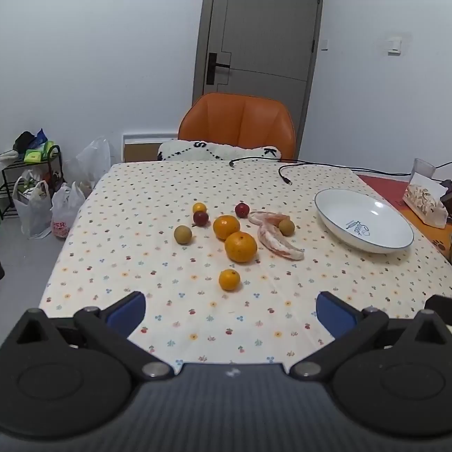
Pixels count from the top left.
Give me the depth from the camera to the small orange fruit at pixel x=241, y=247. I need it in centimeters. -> It's roughly 33.5 centimeters from the lens.
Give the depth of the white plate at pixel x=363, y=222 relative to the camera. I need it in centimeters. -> Somewhere near 48.0 centimeters.
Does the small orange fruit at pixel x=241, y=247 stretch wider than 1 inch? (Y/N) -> Y
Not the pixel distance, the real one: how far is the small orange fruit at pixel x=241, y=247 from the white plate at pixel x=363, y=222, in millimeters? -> The distance is about 296 millimeters.
